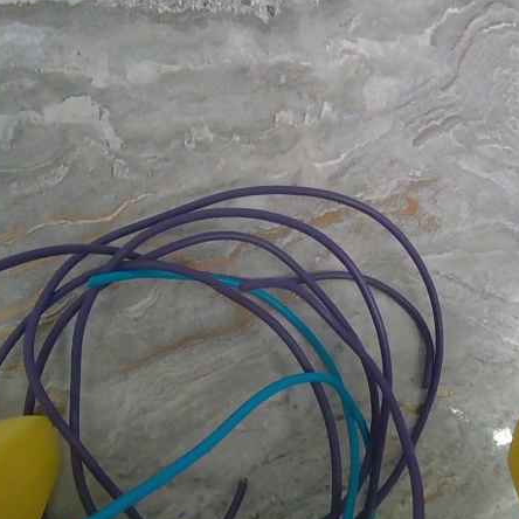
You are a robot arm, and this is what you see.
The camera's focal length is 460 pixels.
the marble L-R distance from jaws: left: 52 mm
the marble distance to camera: 107 mm
